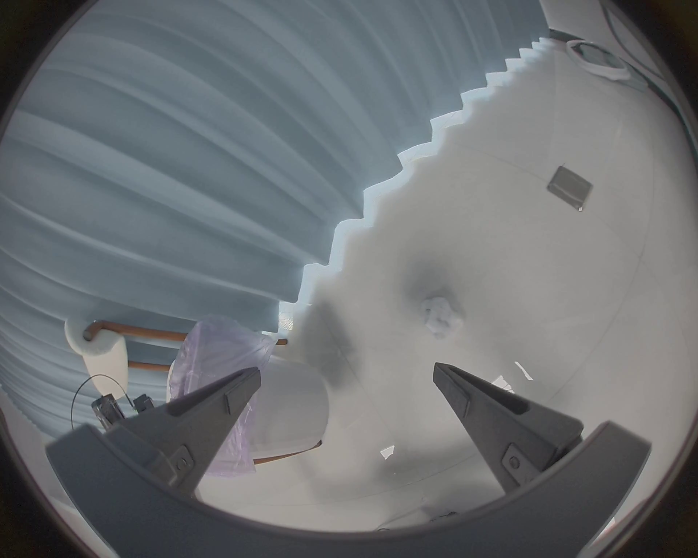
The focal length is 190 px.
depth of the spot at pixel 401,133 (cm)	49.3
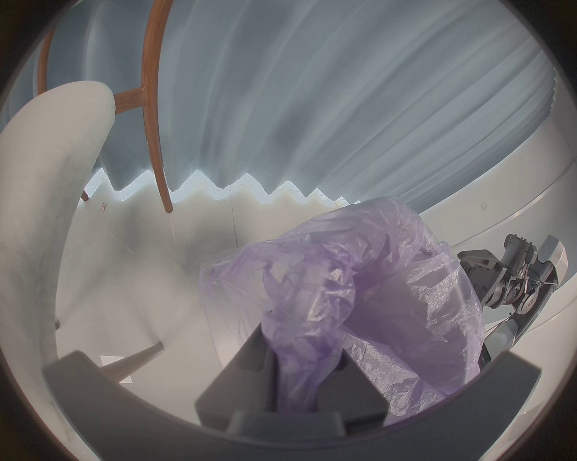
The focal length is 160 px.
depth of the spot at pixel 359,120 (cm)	44.0
